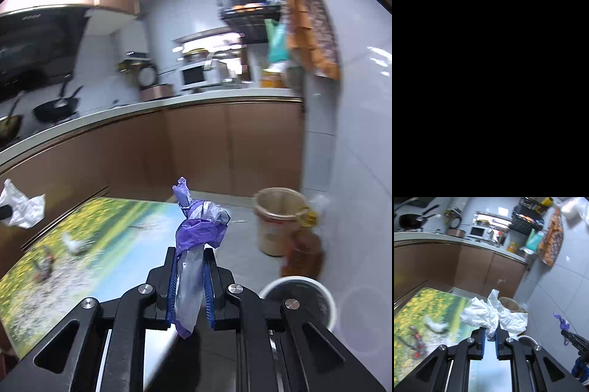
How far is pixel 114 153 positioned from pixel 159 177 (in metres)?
0.407

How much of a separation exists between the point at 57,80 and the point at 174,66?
1099mm

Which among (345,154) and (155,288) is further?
(345,154)

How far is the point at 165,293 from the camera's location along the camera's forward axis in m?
0.077

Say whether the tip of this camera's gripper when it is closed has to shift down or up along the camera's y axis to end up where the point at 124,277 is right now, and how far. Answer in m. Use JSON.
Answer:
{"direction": "down", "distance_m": 0.118}

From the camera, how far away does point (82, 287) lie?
0.305 meters

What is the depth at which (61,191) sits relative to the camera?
65.6 cm

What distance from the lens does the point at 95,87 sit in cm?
119.5

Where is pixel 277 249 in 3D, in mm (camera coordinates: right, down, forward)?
(397, 256, 821)

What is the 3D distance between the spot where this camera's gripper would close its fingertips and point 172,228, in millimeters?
332

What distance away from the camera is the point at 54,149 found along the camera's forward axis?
59.6 centimetres

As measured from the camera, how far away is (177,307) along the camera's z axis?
0.316 ft

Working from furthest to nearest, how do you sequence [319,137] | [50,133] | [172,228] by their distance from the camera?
[319,137], [50,133], [172,228]

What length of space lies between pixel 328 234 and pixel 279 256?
0.977 ft

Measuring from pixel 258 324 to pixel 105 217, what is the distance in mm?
592

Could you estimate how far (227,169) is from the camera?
1216 millimetres

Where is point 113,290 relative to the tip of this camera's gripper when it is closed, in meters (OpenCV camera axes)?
(-0.155, 0.137, 0.173)

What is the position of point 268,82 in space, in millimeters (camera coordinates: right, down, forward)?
(563, -891, 1177)

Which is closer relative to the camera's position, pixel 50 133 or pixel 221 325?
pixel 221 325

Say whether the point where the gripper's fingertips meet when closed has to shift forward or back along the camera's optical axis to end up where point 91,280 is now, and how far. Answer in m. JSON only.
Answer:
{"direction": "forward", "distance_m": 0.197}

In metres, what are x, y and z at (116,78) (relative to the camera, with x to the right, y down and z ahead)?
(-0.714, -1.086, 1.346)

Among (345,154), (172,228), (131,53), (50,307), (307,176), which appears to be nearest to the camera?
(50,307)

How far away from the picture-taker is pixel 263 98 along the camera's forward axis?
0.883 m

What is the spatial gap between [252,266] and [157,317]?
0.877 meters

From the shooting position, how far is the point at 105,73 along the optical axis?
1.235 metres

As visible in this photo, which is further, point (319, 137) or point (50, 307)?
point (319, 137)

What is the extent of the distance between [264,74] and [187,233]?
152.8 cm
